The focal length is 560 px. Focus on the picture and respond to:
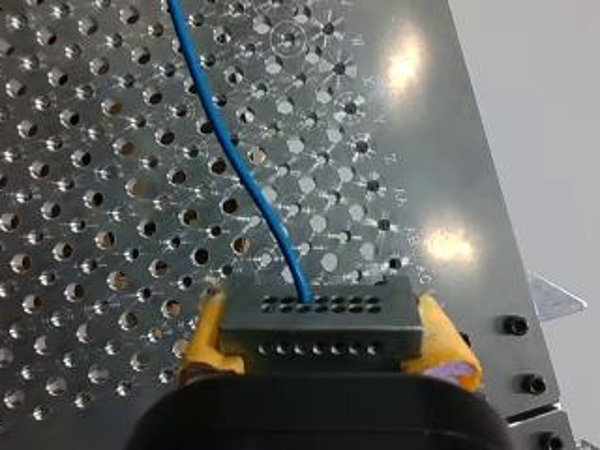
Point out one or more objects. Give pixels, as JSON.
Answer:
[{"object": "dark connector block", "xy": [321, 315]}, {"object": "blue cable", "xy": [237, 162]}]

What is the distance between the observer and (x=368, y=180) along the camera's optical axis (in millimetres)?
277

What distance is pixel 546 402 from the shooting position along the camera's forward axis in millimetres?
274

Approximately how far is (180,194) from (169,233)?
20 mm

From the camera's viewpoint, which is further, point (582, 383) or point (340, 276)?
point (582, 383)

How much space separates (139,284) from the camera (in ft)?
0.884

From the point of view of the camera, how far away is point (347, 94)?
27.9 centimetres

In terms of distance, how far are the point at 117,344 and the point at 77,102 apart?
116 mm

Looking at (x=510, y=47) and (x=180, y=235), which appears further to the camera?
(x=510, y=47)

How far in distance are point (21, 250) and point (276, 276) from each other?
12.0 centimetres

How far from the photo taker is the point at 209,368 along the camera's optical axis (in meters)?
0.111

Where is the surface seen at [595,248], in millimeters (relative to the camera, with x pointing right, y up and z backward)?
(156, -12, -296)

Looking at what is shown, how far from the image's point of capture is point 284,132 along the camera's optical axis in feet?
0.904

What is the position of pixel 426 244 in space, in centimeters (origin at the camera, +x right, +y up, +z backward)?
(6.2, -1.0, -27.7)

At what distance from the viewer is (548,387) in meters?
0.275

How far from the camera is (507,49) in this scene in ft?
0.969

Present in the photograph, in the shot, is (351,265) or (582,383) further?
(582,383)
